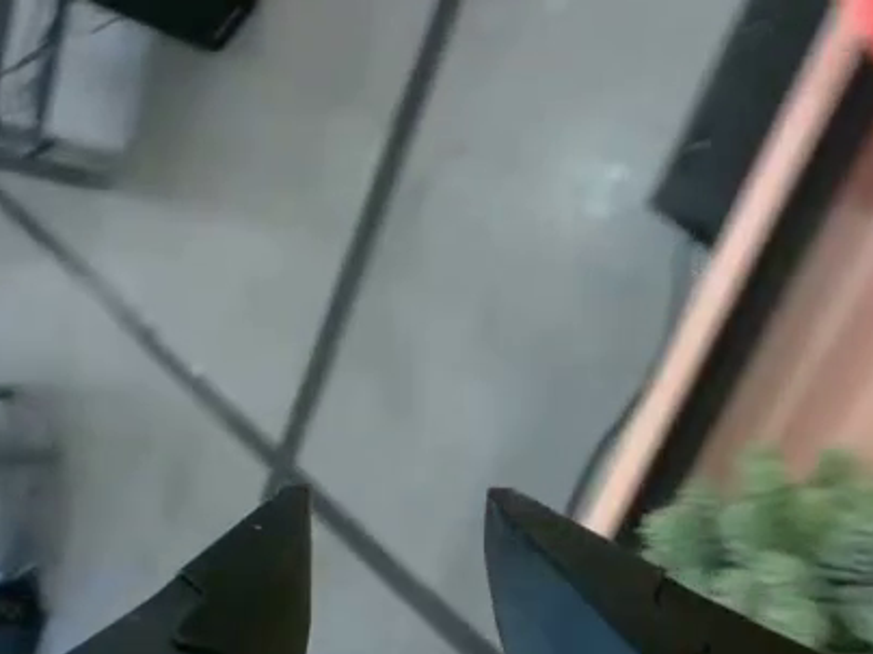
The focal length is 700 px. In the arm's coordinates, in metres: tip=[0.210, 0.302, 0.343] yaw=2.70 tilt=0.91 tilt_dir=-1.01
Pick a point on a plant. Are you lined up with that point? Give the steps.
Plant: pixel (837, 553)
Going straight down, the gripper lands at: (826, 479)
Offset right in the image ≈ 0.009 m
Offset up in the image ≈ -0.026 m
Image right, in the arm's axes = (cos(yaw), sin(yaw)) = (cos(2.70), sin(2.70)) = (-0.904, 0.427)
Image up, in the arm's axes = (-sin(yaw), cos(yaw)) = (-0.427, -0.904)
Move = offset right × image right + offset up × image up = 0.009 × (-0.904, 0.427) + (-0.026) × (-0.427, -0.904) = (0.003, 0.027) m
New position = tip + move = (0.210, 0.302) + (0.003, 0.027) = (0.213, 0.329) m
Distance to move = √(0.003² + 0.027²) = 0.027 m
Lined up (within 0.02 m)? 0.027 ≥ 0.02, so no
